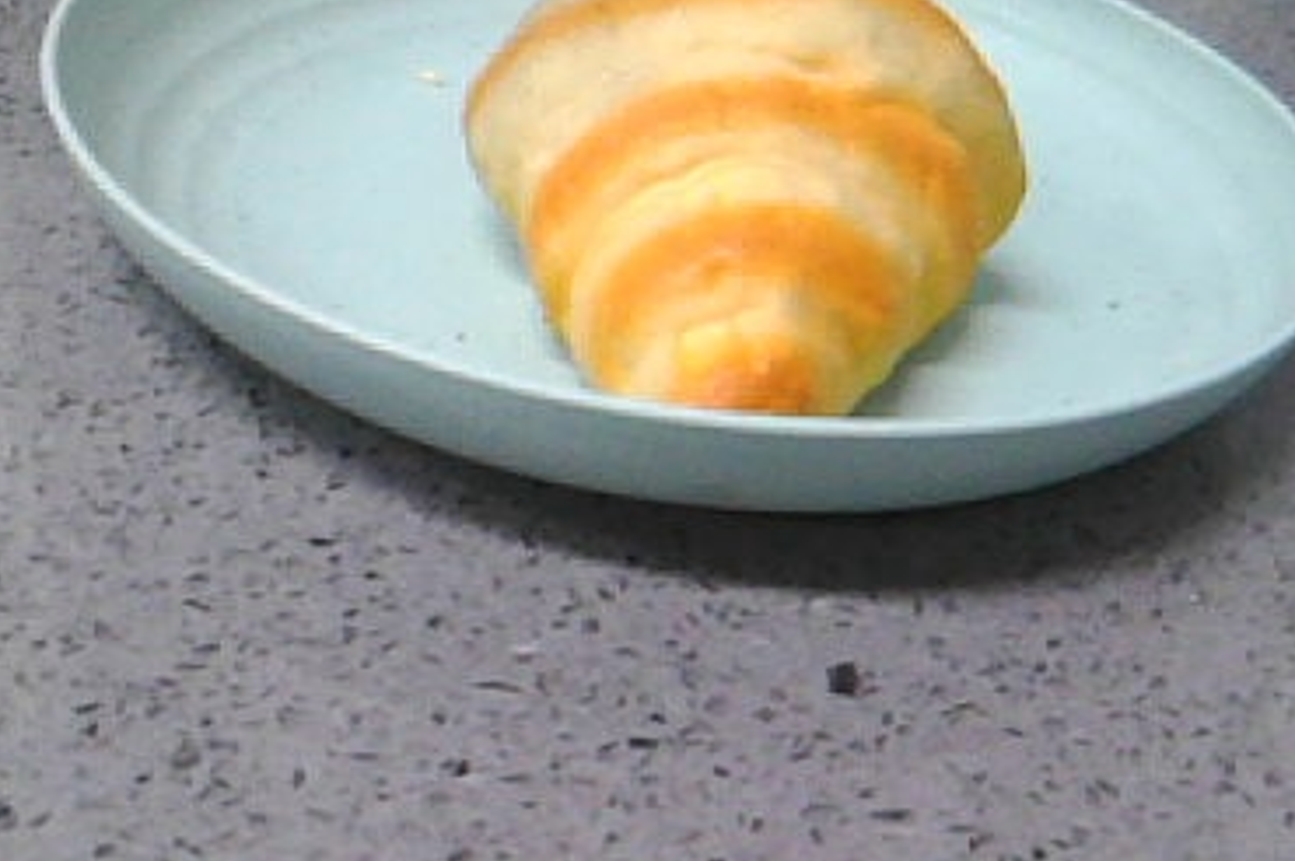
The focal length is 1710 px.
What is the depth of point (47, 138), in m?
0.290
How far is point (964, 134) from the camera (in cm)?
25.2
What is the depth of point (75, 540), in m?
0.208
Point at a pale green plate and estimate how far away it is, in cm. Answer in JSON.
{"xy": [271, 134], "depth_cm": 29.3}
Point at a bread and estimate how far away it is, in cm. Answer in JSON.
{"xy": [740, 166], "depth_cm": 23.0}
